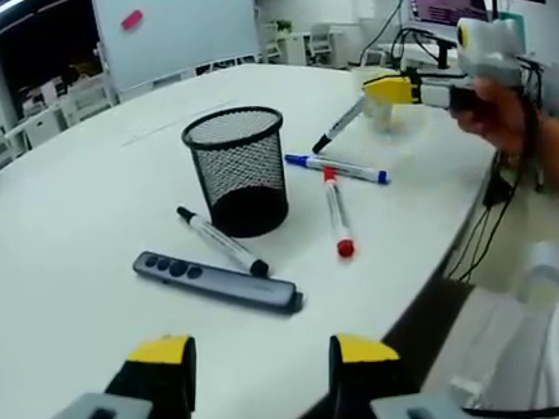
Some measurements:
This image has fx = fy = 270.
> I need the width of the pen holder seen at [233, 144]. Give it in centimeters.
7.3 cm
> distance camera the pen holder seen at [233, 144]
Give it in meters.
0.195 m
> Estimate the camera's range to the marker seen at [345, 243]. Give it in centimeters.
21.2 cm
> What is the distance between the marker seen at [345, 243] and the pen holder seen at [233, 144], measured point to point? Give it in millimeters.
118 mm
